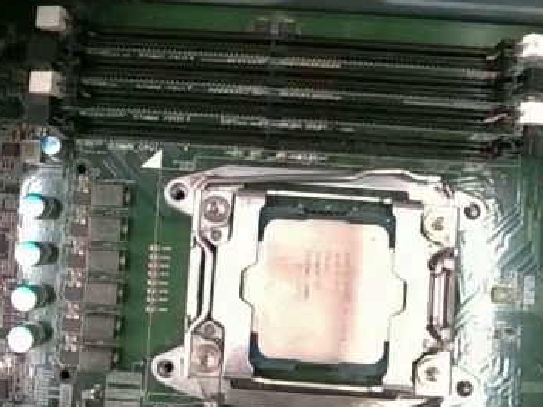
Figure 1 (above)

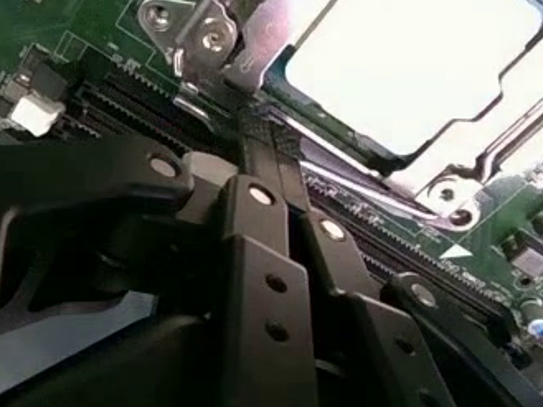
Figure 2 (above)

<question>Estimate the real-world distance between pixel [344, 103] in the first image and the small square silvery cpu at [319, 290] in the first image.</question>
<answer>6.0 cm</answer>
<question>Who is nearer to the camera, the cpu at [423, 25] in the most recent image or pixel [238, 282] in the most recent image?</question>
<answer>pixel [238, 282] in the most recent image</answer>
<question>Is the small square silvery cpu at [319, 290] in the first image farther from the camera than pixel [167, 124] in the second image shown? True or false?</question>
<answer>true</answer>
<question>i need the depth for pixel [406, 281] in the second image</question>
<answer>12.4 cm</answer>
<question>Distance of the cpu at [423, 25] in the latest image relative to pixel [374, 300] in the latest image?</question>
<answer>6.5 cm</answer>
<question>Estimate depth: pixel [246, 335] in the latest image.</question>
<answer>7.9 cm</answer>
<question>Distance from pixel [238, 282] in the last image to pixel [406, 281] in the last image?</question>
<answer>4.7 cm</answer>
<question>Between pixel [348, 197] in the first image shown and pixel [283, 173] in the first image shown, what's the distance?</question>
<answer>2.2 cm</answer>
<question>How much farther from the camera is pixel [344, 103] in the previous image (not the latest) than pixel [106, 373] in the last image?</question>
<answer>12.5 cm</answer>
